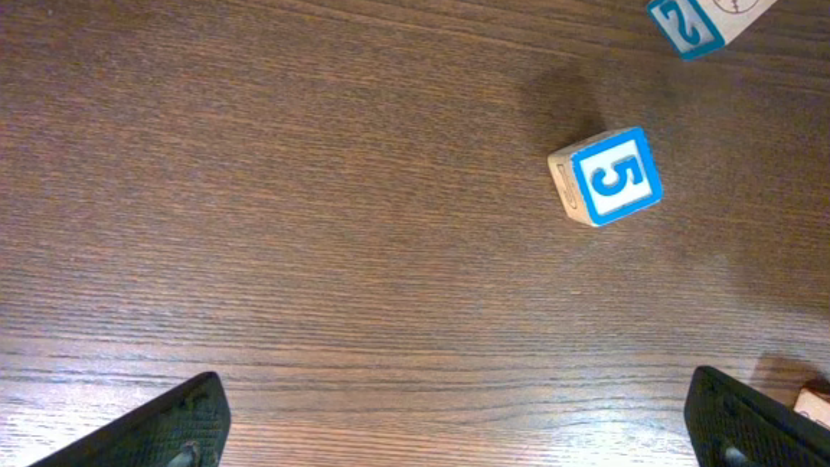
If I wanted my jaws lined up with the blue-faced cube at (601, 169), how far would I slide sideways (centimeters)? Tell me briefly.
=> Roughly 5.3 cm right for the blue-faced cube at (601, 169).
What's the forward offset of the blue-faced cube at (601, 169) from the fingertips along the tool axis (centimeters)? Answer in a sentence.
=> It's 9.7 cm.
Up or down, and how much, to bring the fingers in line with the blue-faced cube at (601, 169) in the wrist camera picture (centimeters)? Tell me briefly.
=> 1.6 cm up relative to the gripper axis.
